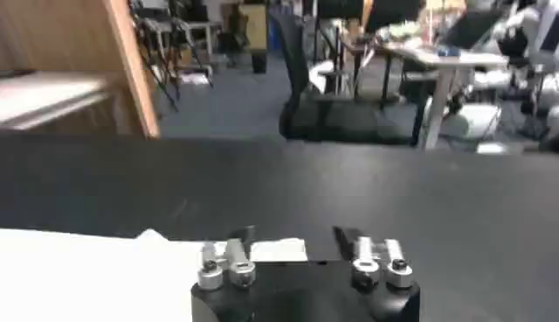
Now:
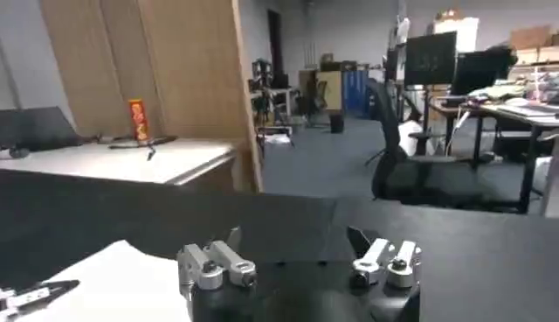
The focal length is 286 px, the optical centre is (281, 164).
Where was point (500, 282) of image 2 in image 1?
[321, 215]
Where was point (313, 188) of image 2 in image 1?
[229, 131]
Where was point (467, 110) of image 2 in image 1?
[372, 49]
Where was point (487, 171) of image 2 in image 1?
[392, 111]
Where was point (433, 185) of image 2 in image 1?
[334, 123]
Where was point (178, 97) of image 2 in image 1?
[31, 17]
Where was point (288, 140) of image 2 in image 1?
[207, 80]
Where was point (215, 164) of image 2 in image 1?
[81, 103]
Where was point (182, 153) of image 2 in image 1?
[39, 89]
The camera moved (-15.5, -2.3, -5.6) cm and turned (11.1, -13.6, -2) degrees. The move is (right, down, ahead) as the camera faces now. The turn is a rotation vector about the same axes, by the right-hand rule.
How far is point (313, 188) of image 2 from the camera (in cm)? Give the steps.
Match in image 1: (229, 131)
Lens distortion: small
With the camera's turn undone = (229, 131) rotated by (-11.1, 13.6, 2) degrees = (298, 186)
Shift in x = 298 - 313 = -15 px
Pixels from centre = 298 - 281 = 17 px
Depth = (focal length × move right - pixels from centre × move ahead) / shift = (286 × (-15.5) - 17 × (-5.6)) / (-15) = (-4433 - (-95.2)) / (-15) = -4337.8 / (-15) = 289.2 cm
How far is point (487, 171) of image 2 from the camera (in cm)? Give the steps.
Match in image 1: (392, 111)
Lens distortion: small
With the camera's turn undone = (392, 111) rotated by (-11.1, 13.6, 2) degrees = (478, 170)
Shift in x = 478 - 487 = -9 px, too small to triangulate
Depth by eye ≈ 287.7 cm
